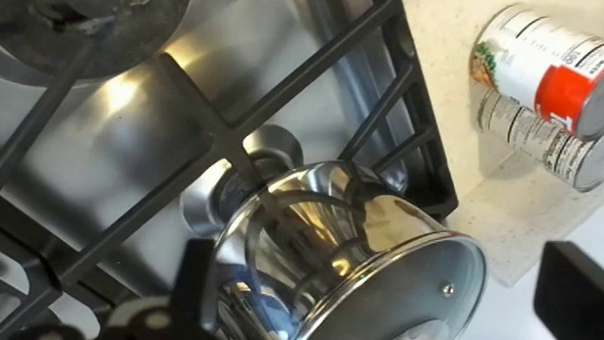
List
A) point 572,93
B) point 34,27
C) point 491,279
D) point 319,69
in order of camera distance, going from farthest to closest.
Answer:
point 491,279, point 572,93, point 319,69, point 34,27

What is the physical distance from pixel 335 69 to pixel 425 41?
8.5cm

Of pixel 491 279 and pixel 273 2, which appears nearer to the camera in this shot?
pixel 273 2

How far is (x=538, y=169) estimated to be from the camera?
63.6 cm

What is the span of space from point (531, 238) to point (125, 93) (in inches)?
16.71

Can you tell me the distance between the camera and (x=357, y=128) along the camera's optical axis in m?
0.478

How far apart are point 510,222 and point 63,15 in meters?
0.478

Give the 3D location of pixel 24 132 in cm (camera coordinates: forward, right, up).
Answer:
(28.0, -13.4, 1.8)

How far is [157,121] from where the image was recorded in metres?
0.406

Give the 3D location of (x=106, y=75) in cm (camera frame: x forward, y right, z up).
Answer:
(32.0, -10.6, 5.1)

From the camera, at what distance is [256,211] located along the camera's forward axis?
15.11 inches

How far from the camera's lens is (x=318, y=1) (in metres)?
0.405

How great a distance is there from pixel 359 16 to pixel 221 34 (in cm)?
9.0

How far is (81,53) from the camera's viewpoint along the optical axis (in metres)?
0.296

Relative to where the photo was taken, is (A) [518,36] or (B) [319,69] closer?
(B) [319,69]

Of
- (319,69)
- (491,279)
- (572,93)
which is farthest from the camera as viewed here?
(491,279)

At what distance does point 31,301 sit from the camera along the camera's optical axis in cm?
34.0

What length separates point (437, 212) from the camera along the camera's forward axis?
1.805 ft

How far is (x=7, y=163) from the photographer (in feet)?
0.926

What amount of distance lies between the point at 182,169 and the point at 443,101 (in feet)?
0.885

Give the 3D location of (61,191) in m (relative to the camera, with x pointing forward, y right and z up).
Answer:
(0.380, -0.157, -0.014)

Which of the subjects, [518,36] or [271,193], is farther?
[518,36]

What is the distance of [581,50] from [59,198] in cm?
38.7
